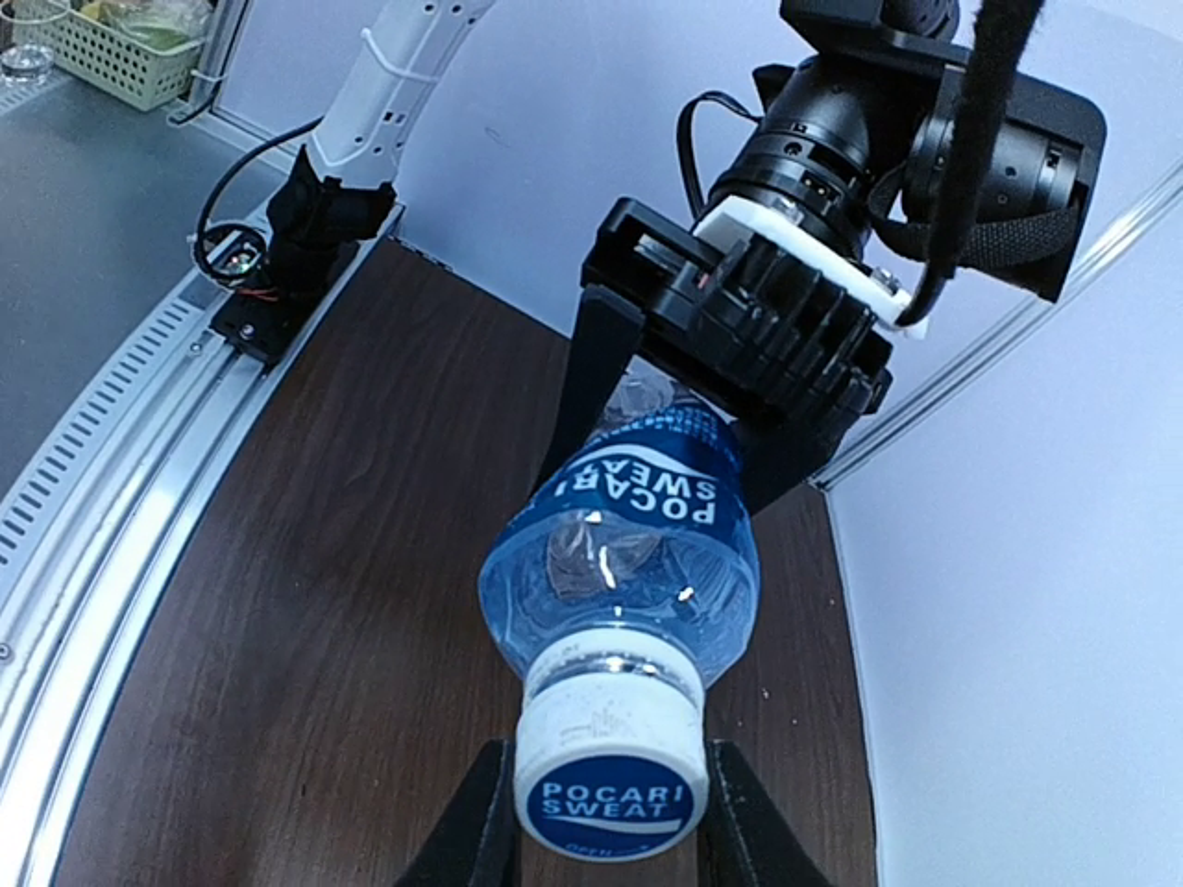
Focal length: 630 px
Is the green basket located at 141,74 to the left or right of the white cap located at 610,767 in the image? left
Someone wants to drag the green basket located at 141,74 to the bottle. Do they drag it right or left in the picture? right
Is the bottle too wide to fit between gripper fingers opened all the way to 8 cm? no
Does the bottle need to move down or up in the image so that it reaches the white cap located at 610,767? down
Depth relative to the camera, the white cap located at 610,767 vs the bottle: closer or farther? closer
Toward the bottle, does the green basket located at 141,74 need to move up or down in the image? down
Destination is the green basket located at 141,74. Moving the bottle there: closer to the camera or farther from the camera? farther
